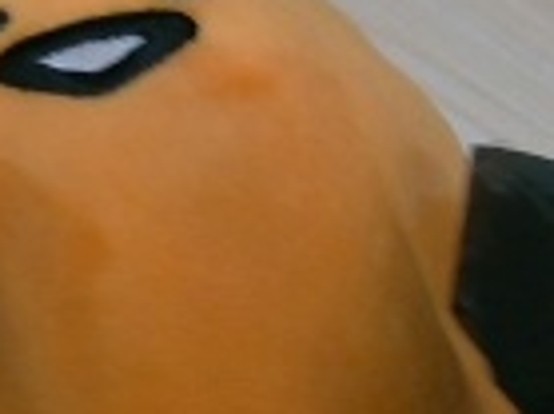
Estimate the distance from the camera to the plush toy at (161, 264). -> Approximately 9.1 centimetres
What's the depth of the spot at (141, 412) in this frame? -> Approximately 8.8 centimetres
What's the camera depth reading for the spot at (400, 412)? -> Approximately 10.0 centimetres
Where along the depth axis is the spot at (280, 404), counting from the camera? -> Approximately 9.2 centimetres
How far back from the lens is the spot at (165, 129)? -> Approximately 9.6 centimetres
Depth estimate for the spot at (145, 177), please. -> Approximately 9.4 centimetres
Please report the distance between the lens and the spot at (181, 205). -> Approximately 9.3 centimetres
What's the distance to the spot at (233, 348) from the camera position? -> Approximately 9.2 centimetres
